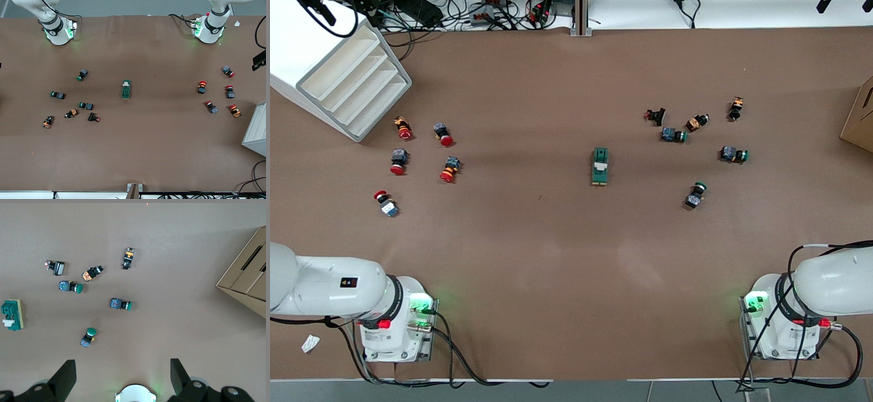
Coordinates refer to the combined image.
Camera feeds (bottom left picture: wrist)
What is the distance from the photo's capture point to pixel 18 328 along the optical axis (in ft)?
2.08

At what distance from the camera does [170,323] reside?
0.66 meters

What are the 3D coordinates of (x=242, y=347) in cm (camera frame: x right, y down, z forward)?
(46.5, 19.3, 68.6)

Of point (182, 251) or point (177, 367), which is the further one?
point (182, 251)

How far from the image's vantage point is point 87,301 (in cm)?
63.6

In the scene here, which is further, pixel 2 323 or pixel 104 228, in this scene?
pixel 2 323

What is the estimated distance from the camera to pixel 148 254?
1.925 ft

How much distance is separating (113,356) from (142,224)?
1.782 ft

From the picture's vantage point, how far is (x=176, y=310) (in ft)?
2.11

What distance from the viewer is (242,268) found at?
522 millimetres

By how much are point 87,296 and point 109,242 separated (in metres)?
0.22

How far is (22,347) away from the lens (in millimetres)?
693

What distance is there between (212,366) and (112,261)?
0.63 meters

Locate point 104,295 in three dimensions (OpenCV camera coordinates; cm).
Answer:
(-11.3, -3.1, 62.8)

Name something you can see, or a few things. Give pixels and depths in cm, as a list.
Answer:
- cardboard drawer box (249, 273): 47.9 cm

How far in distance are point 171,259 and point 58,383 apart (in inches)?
21.97

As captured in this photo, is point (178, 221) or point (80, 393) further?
point (80, 393)

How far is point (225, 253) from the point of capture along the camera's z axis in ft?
1.91
